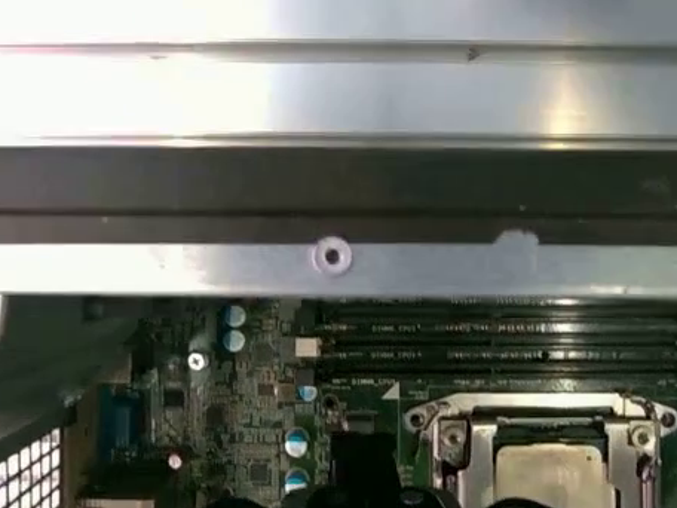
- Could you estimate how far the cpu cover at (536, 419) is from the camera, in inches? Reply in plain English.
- The cpu cover at (536, 419) sits 8.7 inches from the camera.
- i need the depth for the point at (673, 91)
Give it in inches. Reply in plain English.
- The distance between the lens and the point at (673, 91) is 10.0 inches.
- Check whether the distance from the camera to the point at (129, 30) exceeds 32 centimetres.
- no
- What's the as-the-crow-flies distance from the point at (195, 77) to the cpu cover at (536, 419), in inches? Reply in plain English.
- In the real scene, the point at (195, 77) and the cpu cover at (536, 419) are separated by 7.6 inches, point to point.
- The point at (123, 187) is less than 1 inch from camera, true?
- no
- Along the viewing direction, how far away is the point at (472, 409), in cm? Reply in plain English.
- The point at (472, 409) sits 22.2 centimetres from the camera.
